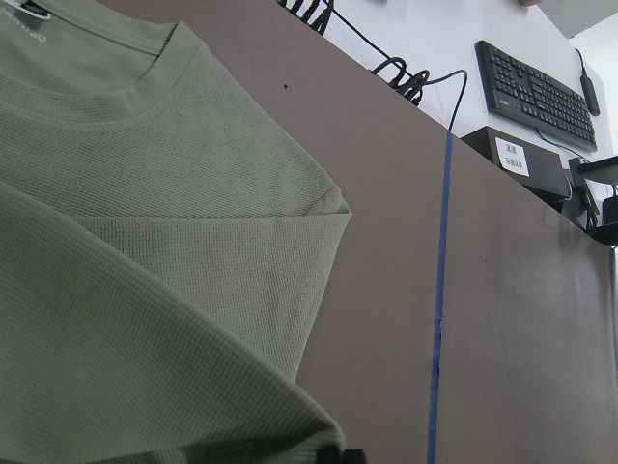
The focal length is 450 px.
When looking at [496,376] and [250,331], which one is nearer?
[250,331]

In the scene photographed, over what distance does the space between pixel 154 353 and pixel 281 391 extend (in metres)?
0.056

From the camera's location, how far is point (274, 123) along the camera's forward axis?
36.3 centimetres

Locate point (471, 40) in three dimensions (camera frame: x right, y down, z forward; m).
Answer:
(0.303, -0.363, 0.837)

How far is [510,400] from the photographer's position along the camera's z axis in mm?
470

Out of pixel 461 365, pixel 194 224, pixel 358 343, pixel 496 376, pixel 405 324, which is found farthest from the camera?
pixel 496 376

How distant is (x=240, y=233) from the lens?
0.318m

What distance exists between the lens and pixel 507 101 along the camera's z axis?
82.5cm

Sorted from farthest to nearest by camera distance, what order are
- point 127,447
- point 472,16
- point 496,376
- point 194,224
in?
point 472,16 → point 496,376 → point 194,224 → point 127,447

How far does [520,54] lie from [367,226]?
78.6 cm

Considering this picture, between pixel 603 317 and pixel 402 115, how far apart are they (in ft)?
1.489

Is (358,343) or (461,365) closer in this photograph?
(358,343)

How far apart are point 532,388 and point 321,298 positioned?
314 millimetres

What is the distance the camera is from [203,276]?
0.966 feet

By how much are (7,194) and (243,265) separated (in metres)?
0.146

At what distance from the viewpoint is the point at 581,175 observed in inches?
25.76

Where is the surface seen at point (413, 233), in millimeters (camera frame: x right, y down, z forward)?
(102, -1, 441)

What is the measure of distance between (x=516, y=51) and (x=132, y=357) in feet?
3.333

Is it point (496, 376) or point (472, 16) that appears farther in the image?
point (472, 16)

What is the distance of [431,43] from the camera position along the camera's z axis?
74.5cm

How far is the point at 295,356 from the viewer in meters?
0.314

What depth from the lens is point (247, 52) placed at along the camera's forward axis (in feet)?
1.201

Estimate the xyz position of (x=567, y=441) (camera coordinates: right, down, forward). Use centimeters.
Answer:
(29.9, 24.0, 51.9)
